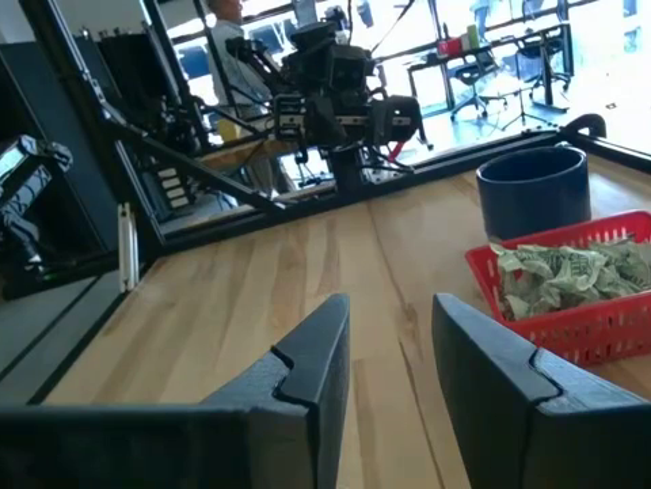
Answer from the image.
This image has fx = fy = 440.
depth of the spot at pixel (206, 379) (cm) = 41.1
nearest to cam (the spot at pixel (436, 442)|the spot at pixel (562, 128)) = spot at pixel (436, 442)
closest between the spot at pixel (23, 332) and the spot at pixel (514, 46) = spot at pixel (23, 332)
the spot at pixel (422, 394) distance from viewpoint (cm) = 31.4
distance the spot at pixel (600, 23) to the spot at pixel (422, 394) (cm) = 480.7
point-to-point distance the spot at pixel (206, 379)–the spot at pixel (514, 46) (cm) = 465.2
